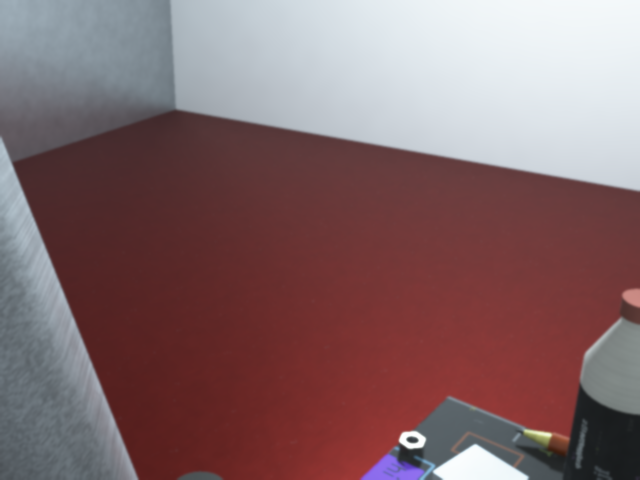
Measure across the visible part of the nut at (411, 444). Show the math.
True size ≈ 2.1 cm
Edges: (399, 444), (424, 444)
Apparent size = 424 - 399 = 25 px
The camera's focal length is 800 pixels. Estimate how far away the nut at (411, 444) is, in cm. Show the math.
Depth = focal length × true size / apparent size = 800 × 2.1 / 25 = 67.2 cm
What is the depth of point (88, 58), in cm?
370.9
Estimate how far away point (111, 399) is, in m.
1.859
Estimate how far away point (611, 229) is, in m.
2.895
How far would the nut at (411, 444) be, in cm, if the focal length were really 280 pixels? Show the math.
Depth = focal length × true size / apparent size = 280 × 2.1 / 25 = 23.5 cm
